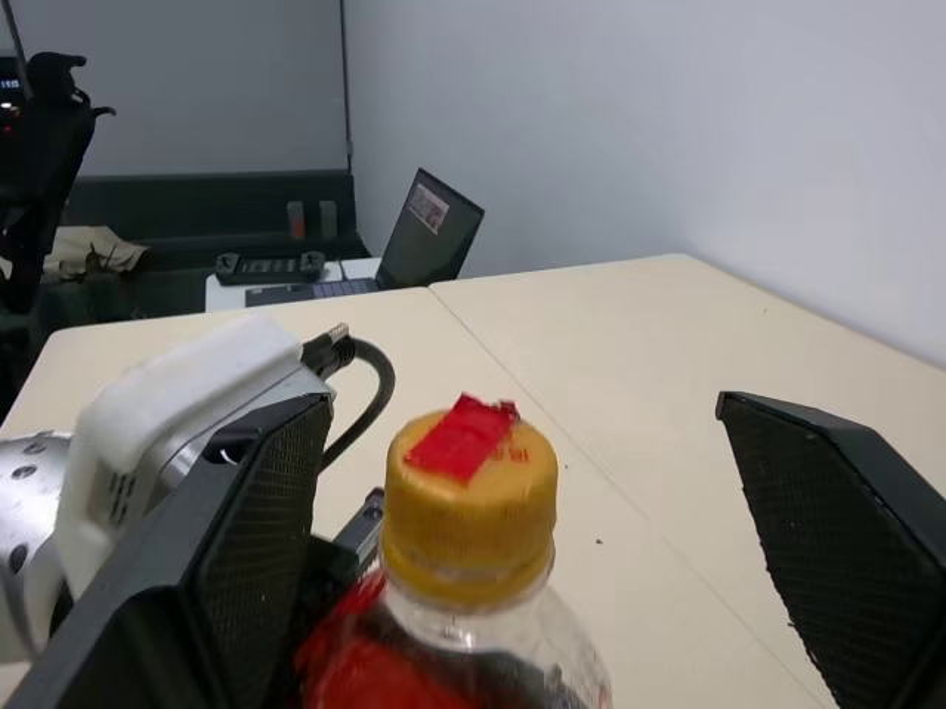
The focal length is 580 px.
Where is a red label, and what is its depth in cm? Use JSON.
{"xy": [467, 435], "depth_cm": 9.4}
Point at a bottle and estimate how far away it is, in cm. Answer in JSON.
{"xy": [458, 627], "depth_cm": 9.1}
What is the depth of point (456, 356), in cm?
55.4
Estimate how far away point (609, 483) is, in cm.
39.3
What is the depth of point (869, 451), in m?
0.07
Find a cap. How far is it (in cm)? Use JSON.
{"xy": [467, 542], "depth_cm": 8.3}
